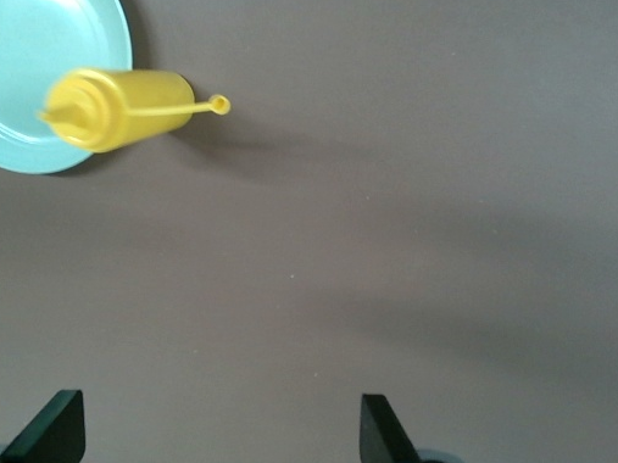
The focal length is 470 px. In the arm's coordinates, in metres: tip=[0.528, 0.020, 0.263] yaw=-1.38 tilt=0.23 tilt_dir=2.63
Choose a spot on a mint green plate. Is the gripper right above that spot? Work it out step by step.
Mint green plate: pixel (4, 14)
Where the gripper would land: (286, 214)
Error right in the picture ≈ -0.236 m
Error up in the picture ≈ 0.169 m
Picture right, in the arm's axes = (cos(yaw), sin(yaw)) = (cos(-1.38), sin(-1.38)) = (0.190, -0.982)
Picture up, in the arm's axes = (-sin(yaw), cos(yaw)) = (0.982, 0.190)
Move = error right * picture right + error up * picture up = -0.236 * (0.190, -0.982) + 0.169 * (0.982, 0.190) = (0.121, 0.264) m
Target = tip + move = (0.528, 0.020) + (0.121, 0.264) = (0.649, 0.284) m
Distance to move = sqrt(0.121^2 + 0.264^2) = 0.290 m
Lined up (within 0.02 m)? 0.290 >= 0.02, so no
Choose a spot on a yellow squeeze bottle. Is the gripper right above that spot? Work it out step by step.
Yellow squeeze bottle: pixel (101, 111)
Where the gripper would land: (286, 214)
Error right in the picture ≈ -0.090 m
Error up in the picture ≈ 0.095 m
Picture right, in the arm's axes = (cos(yaw), sin(yaw)) = (cos(-1.38), sin(-1.38)) = (0.190, -0.982)
Picture up, in the arm's axes = (-sin(yaw), cos(yaw)) = (0.982, 0.190)
Move = error right * picture right + error up * picture up = -0.090 * (0.190, -0.982) + 0.095 * (0.982, 0.190) = (0.076, 0.106) m
Target = tip + move = (0.528, 0.020) + (0.076, 0.106) = (0.604, 0.126) m
Distance to move = sqrt(0.076^2 + 0.106^2) = 0.130 m
Lined up (within 0.02 m)? 0.130 >= 0.02, so no
